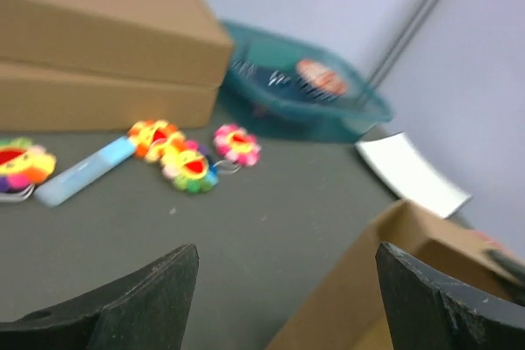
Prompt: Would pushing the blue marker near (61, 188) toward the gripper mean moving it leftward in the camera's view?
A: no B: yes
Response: A

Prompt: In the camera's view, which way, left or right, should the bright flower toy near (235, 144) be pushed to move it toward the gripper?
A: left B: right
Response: B

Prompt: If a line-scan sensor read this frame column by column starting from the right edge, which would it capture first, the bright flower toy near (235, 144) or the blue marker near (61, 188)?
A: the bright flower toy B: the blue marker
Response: A

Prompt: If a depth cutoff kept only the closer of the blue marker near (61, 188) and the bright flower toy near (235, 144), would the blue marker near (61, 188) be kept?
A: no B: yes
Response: B

